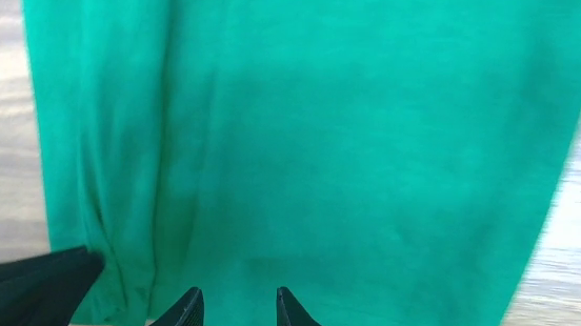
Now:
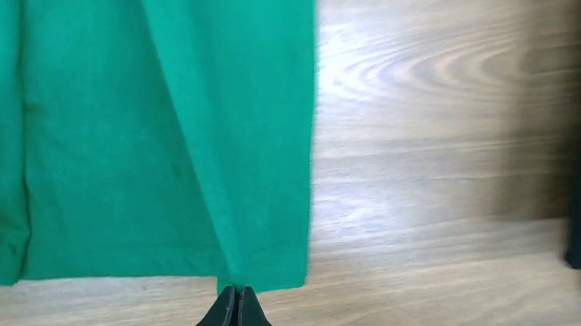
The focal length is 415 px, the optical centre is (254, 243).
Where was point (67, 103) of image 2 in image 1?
[216, 122]
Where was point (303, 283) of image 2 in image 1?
out of view
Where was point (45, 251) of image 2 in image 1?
[171, 296]
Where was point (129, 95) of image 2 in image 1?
[300, 117]
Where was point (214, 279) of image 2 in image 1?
out of view
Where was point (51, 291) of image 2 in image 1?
out of view
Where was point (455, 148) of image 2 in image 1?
out of view
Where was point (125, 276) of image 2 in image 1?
out of view
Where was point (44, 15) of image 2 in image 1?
out of view
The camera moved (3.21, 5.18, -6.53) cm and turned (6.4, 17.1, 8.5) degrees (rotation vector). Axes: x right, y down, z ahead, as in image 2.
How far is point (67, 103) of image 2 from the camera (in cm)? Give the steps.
Same point in image 1: (216, 122)
Lens distortion: small
With the camera's turn undone = (216, 122) rotated by (-6.4, -17.1, -8.5) degrees = (71, 180)
Shift in y = 180 - 103 = 77 px
Pixels from centre = 180 - 243 = -63 px
Depth = (focal length · move down - pixels from centre · move ahead) / shift = (415 · 5.18 - (-63) · (-6.53)) / 77 = (2149.7 - 411.39) / 77 = 1738.31 / 77 = 22.6 cm
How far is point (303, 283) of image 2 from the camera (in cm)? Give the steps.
Same point in image 1: out of view, so can't triangulate
Depth by eye ≈ 26.5 cm
